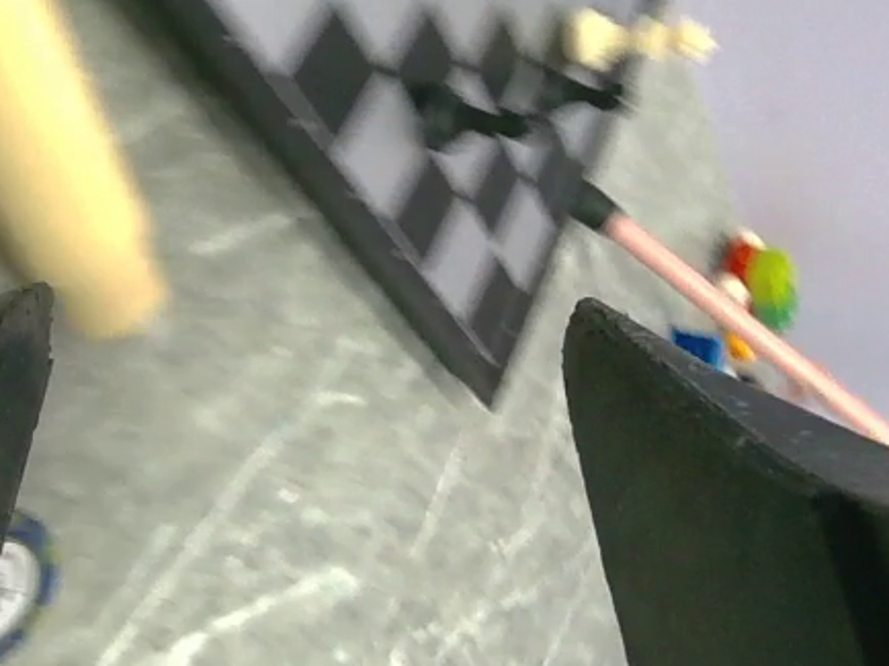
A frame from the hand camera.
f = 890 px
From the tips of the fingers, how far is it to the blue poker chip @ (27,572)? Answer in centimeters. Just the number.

13.7

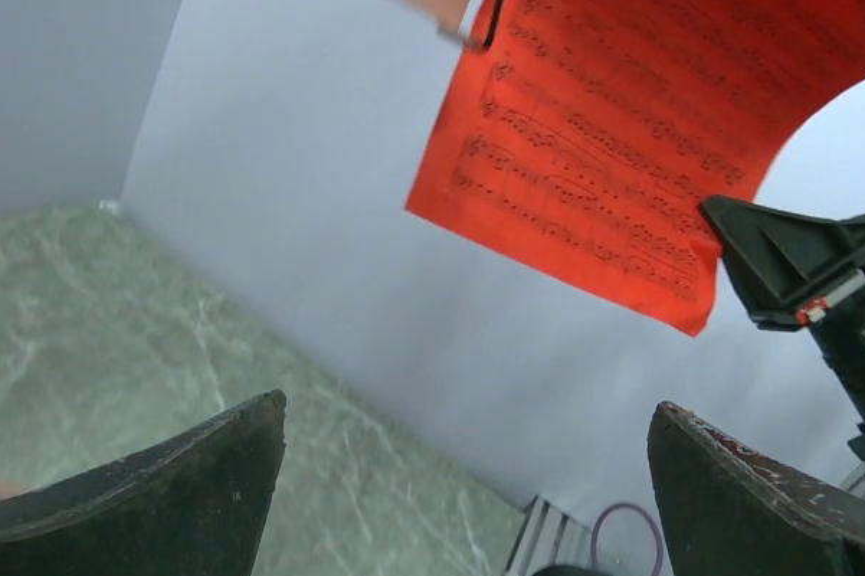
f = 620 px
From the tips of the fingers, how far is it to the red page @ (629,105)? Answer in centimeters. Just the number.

25.2

